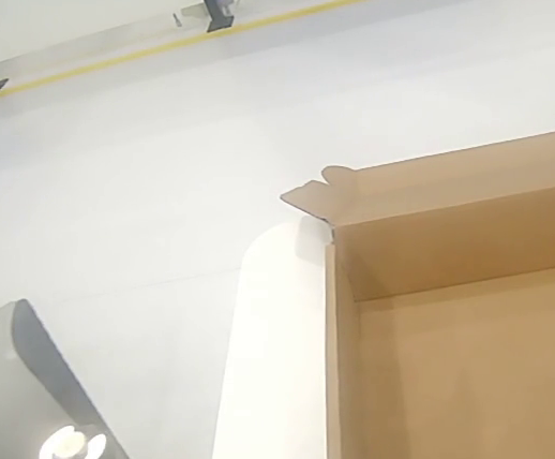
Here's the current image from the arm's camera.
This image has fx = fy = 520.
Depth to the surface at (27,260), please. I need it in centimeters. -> 214.4 centimeters from the camera.
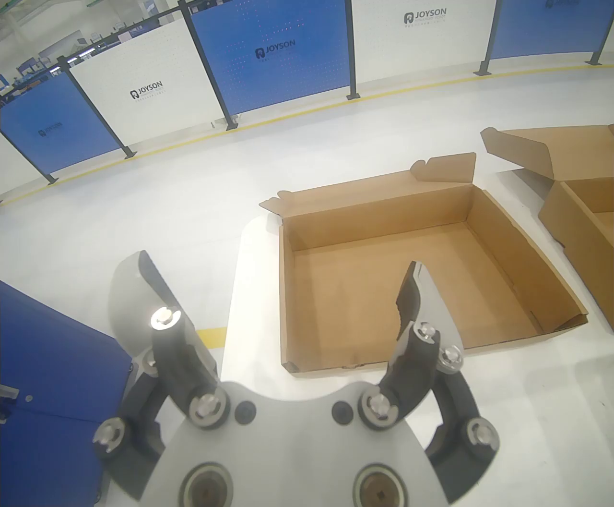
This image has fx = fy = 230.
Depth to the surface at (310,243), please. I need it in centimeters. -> 40.9 centimeters from the camera.
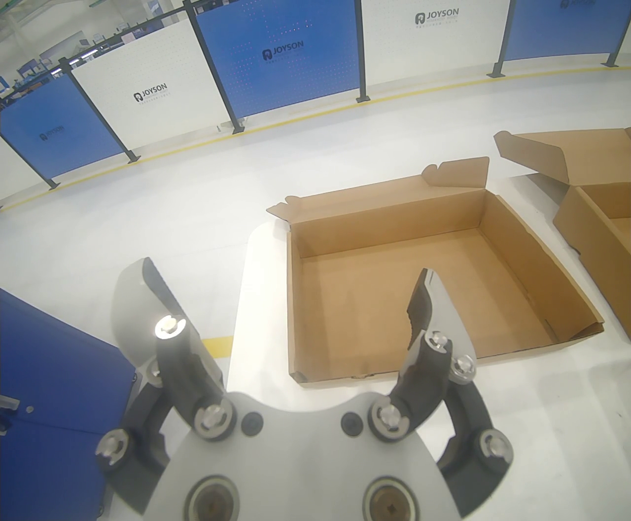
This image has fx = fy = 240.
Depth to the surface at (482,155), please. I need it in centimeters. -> 169.0 centimeters from the camera.
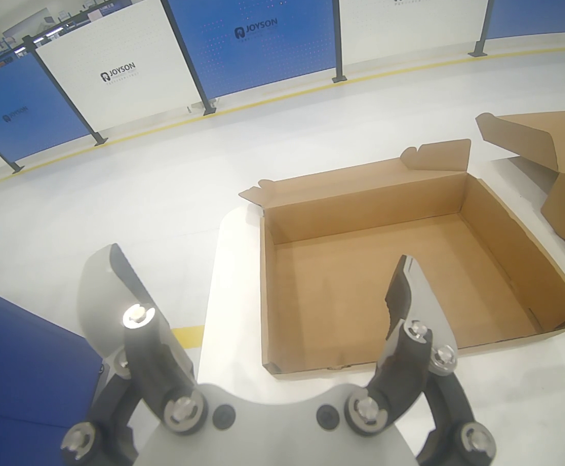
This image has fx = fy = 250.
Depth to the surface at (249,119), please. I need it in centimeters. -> 270.3 centimeters from the camera.
